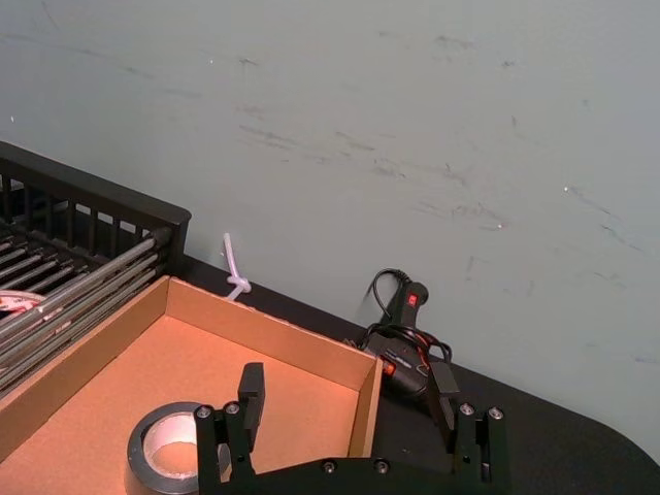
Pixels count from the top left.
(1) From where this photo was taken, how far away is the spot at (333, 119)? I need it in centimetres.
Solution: 38.0 centimetres.
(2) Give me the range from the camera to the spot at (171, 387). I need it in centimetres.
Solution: 29.9 centimetres.
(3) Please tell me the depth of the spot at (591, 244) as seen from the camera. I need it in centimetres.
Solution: 36.5 centimetres.
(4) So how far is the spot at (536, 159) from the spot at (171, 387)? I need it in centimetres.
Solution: 35.1 centimetres.
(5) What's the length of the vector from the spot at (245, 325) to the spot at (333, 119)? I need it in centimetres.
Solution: 20.5 centimetres.
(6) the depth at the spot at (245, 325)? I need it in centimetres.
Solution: 35.1 centimetres.
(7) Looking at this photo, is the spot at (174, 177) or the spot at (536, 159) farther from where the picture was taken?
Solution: The spot at (174, 177).
